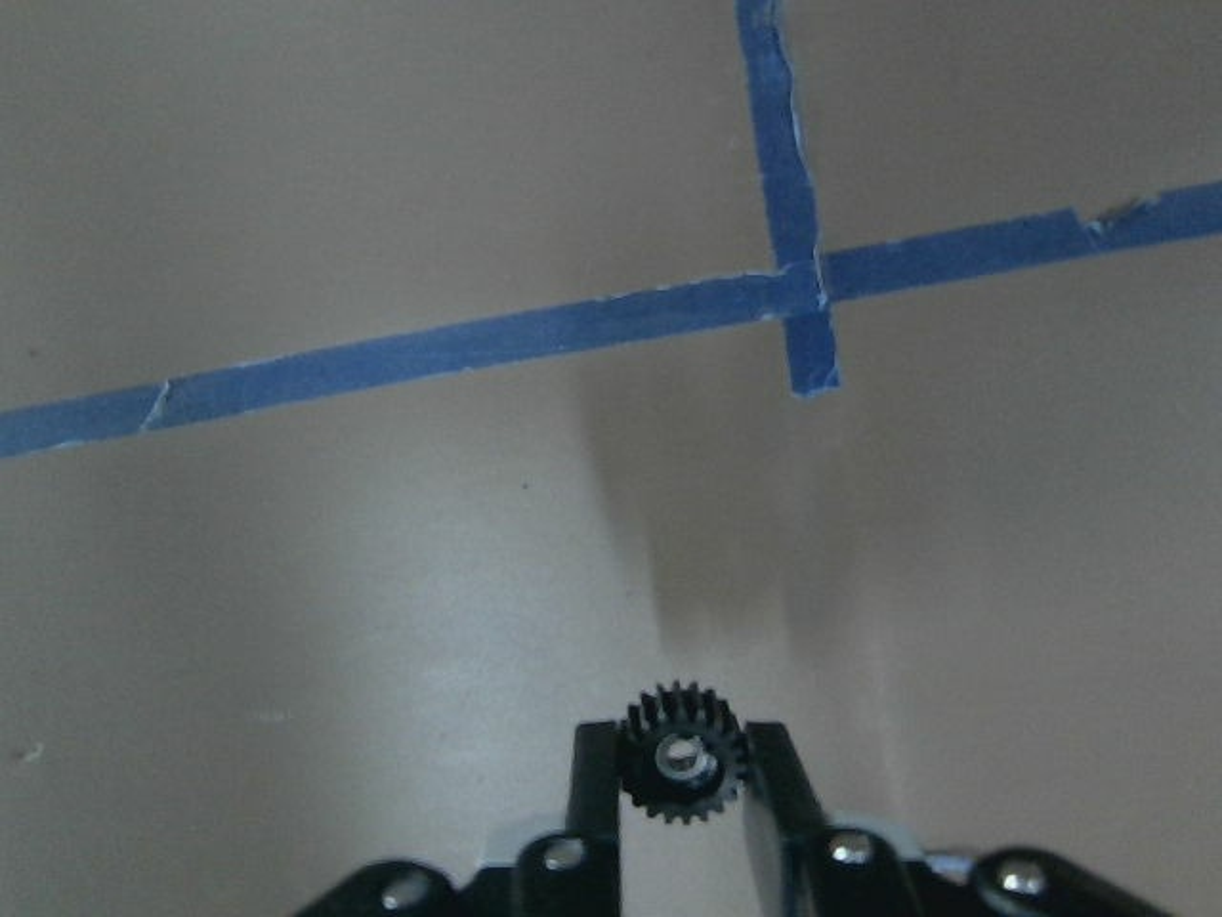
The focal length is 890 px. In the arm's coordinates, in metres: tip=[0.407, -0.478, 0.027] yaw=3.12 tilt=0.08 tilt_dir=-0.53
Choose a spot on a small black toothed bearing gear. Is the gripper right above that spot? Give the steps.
Small black toothed bearing gear: pixel (682, 759)
Where the gripper would land: (680, 778)
Gap right in the picture: about 0.001 m
Gap up in the picture: about 0.009 m
Picture right, in the arm's axes = (cos(yaw), sin(yaw)) = (cos(3.12), sin(3.12)) = (-1.000, 0.022)
Picture up, in the arm's axes = (-sin(yaw), cos(yaw)) = (-0.022, -1.000)
Move = gap right * picture right + gap up * picture up = 0.001 * (-1.000, 0.022) + 0.009 * (-0.022, -1.000) = (-0.001, -0.009) m
Target = tip + move = (0.407, -0.478) + (-0.001, -0.009) = (0.406, -0.487) m
Length of the move = sqrt((-0.001)^2 + (-0.009)^2) = 0.009 m
Lined up (within 0.02 m)? 0.009 < 0.02, so yes
